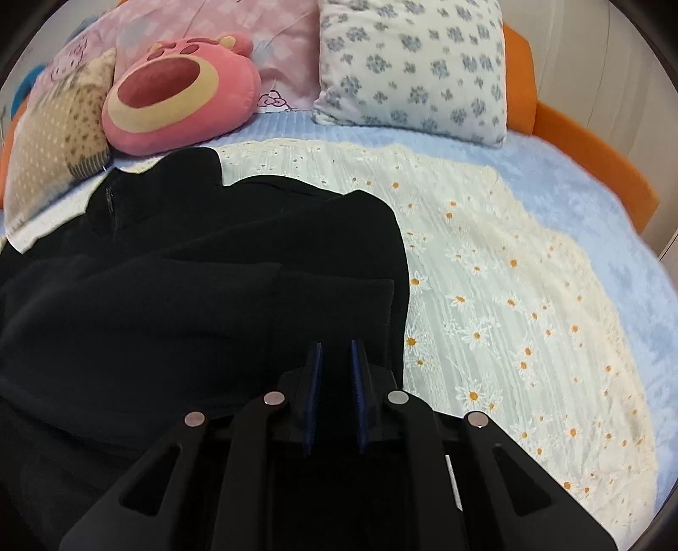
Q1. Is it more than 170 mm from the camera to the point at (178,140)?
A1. yes

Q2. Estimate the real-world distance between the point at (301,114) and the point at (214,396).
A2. Straight line: 52.7 cm.

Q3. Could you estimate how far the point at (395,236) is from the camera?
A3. 16.4 cm or so.

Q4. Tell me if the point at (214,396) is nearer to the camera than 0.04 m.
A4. no

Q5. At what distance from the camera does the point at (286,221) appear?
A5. Its depth is about 16.4 cm.

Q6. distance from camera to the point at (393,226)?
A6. Estimated at 17.0 cm.

